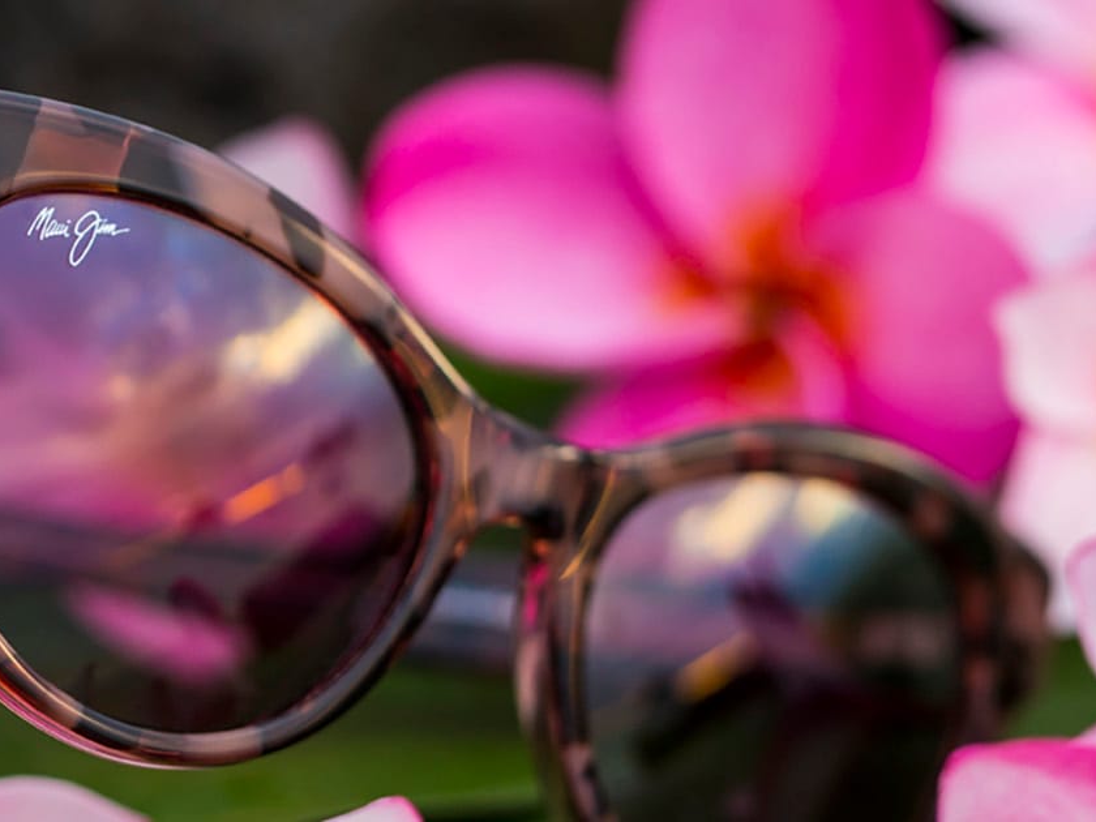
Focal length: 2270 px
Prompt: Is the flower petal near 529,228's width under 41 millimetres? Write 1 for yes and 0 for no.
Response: 1

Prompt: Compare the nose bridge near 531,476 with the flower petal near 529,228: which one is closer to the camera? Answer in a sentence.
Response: In the comparison between the nose bridge near 531,476 and the flower petal near 529,228, the closer to the camera is the nose bridge.

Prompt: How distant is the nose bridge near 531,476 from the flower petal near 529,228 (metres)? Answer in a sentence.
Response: The distance from the flower petal near 529,228 to the nose bridge near 531,476 is 0.04 metres.

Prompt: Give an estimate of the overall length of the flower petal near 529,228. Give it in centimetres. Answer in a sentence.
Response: The estimate for the length of the flower petal near 529,228 is 4 centimetres.

